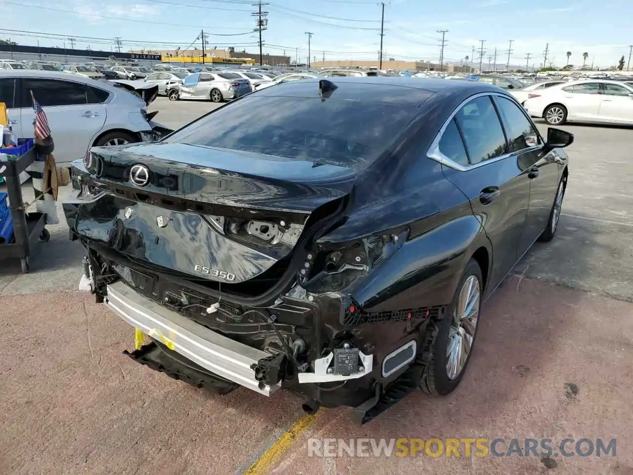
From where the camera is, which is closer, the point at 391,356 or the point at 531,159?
the point at 391,356

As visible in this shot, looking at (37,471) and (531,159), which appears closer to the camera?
(37,471)

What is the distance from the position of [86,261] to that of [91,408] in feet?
2.71

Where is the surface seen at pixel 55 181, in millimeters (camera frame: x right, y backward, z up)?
(-2526, -4961, 543)

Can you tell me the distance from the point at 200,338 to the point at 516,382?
6.35 ft

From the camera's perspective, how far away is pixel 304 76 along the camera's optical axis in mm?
26438

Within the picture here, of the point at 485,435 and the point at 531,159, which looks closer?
the point at 485,435

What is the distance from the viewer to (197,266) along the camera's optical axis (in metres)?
2.31

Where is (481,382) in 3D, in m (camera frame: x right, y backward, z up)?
(1.00, -3.10, -0.88)

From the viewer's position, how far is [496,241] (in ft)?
10.6

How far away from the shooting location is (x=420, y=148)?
2740 mm

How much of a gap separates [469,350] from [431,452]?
79 centimetres

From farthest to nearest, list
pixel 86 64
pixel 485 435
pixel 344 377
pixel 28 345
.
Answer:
pixel 86 64
pixel 28 345
pixel 485 435
pixel 344 377

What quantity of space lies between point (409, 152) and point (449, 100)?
66 cm

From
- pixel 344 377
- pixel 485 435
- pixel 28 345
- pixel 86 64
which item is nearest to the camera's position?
pixel 344 377

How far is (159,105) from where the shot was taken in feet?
75.8

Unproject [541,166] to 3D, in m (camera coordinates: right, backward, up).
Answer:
(1.89, -4.32, 0.59)

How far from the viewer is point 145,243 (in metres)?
2.52

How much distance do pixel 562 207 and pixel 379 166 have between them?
5.66 m

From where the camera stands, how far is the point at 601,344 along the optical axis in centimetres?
356

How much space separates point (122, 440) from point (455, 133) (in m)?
2.48

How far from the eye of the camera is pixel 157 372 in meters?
3.17

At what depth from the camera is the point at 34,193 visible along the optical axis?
5.96 metres
